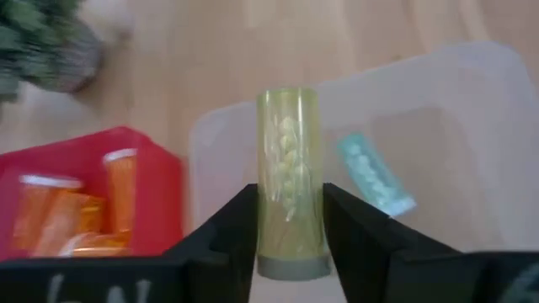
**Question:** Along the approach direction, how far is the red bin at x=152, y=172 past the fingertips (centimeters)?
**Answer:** ~10 cm

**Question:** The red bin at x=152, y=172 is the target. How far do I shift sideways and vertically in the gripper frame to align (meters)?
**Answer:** 0.10 m left and 0.03 m down

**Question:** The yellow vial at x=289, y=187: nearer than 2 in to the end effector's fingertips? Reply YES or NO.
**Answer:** YES

